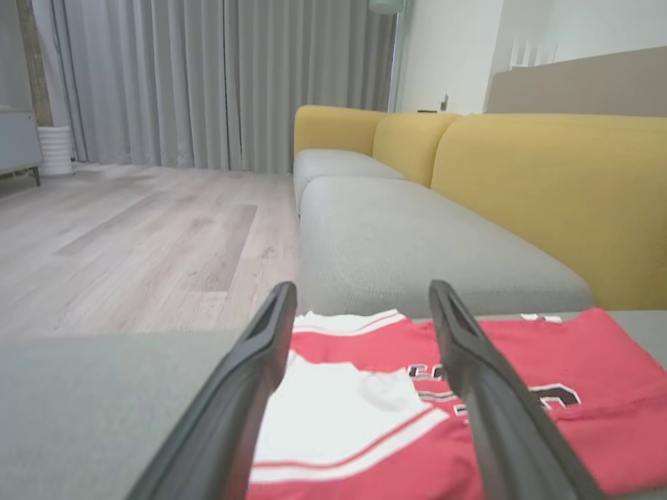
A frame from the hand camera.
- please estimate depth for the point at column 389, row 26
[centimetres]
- roughly 325.0 centimetres
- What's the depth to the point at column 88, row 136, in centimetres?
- roughly 325.5 centimetres
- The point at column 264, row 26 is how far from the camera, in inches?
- roughly 123.2 inches
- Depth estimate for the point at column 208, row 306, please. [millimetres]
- roughly 1117 millimetres
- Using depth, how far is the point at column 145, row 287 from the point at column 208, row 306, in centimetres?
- roughly 27.2 centimetres
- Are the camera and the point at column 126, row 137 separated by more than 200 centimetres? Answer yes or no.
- yes
